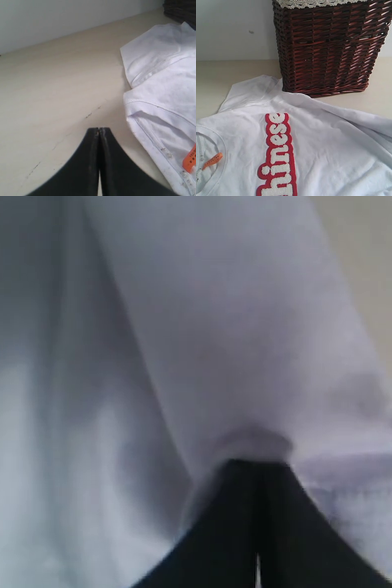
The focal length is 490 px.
Right or left: which way to slide the gripper toward the stitched hem at (378, 501)?
Right.
